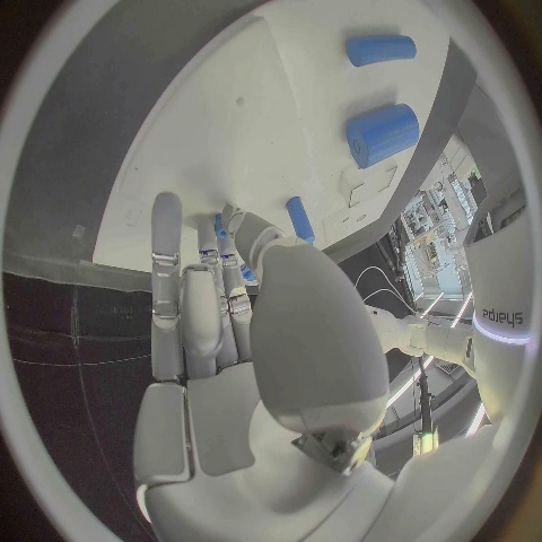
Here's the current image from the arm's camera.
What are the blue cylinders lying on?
A white tabletop
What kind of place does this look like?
An indoor robotics workspace
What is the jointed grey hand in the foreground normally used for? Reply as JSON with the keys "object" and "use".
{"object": "robotic hand", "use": "grasping and handling objects"}
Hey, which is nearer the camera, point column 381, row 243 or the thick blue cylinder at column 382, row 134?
the thick blue cylinder at column 382, row 134
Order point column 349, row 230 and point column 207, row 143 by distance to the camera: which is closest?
point column 207, row 143
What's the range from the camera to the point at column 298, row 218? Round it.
14 cm
